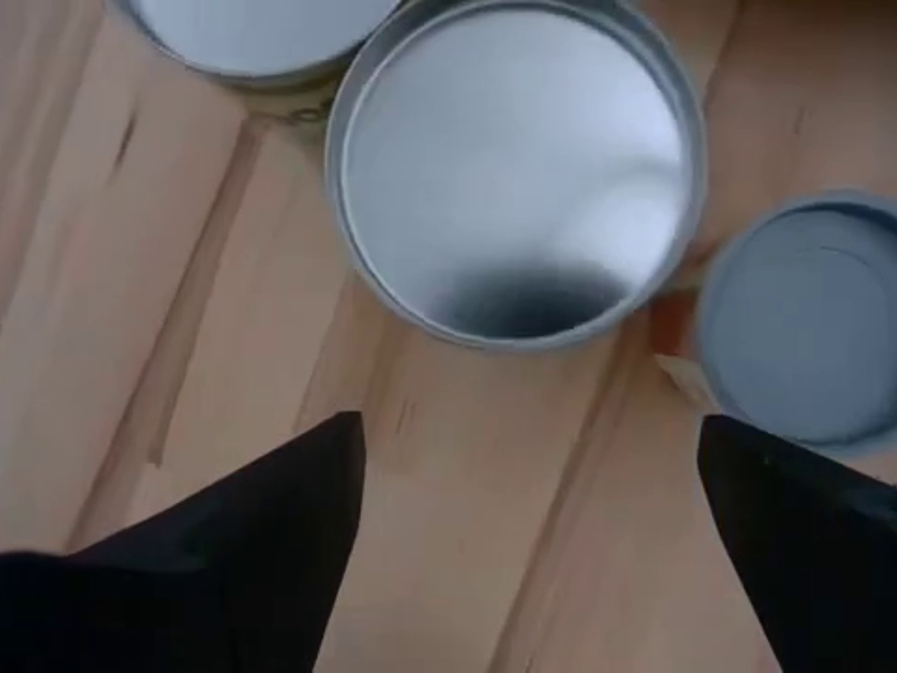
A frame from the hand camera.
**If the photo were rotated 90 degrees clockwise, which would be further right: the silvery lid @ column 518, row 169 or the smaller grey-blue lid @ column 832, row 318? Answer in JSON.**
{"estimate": "the silvery lid"}

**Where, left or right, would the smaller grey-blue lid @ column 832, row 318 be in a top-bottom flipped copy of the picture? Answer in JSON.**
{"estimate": "right"}

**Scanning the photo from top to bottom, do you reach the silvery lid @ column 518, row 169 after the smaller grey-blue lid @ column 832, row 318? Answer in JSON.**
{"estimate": "no"}

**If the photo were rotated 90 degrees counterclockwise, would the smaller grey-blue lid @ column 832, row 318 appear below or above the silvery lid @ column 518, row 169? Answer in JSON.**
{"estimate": "above"}

